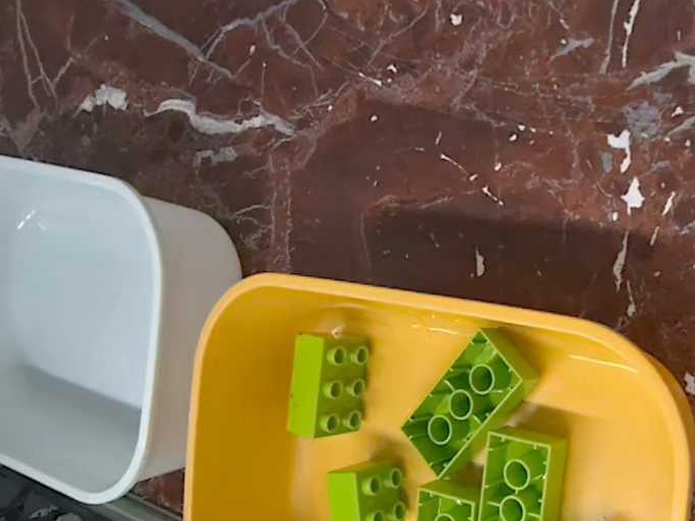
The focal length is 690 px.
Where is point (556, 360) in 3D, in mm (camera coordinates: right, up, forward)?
(95, -43, 305)

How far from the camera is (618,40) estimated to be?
11.87 inches

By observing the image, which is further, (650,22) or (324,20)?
(324,20)

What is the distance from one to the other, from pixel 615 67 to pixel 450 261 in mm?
117

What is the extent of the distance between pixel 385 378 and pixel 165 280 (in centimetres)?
11.6

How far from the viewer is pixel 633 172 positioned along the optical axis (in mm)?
292

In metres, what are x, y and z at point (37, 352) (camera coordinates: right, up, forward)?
(-0.206, -0.066, 0.569)

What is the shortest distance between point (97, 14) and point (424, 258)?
0.985 ft

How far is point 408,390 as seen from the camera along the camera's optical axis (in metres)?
0.359

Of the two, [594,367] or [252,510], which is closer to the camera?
[594,367]

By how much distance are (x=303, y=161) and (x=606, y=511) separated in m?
0.245

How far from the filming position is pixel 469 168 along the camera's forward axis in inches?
13.72

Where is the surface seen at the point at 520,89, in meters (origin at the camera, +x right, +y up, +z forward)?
(0.083, 0.076, 0.333)

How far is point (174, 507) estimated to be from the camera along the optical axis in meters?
0.478

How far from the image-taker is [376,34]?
0.392 metres

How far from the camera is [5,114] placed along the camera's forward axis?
24.04 inches

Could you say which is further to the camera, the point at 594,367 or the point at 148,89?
the point at 148,89

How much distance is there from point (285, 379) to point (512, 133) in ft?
0.555

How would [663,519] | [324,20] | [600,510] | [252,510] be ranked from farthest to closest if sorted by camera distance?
[324,20] → [252,510] → [600,510] → [663,519]

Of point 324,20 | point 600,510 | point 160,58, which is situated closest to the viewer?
point 600,510

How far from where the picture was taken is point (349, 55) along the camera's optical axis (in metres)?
0.403

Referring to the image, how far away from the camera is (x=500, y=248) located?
1.096ft

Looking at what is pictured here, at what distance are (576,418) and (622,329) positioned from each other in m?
0.044
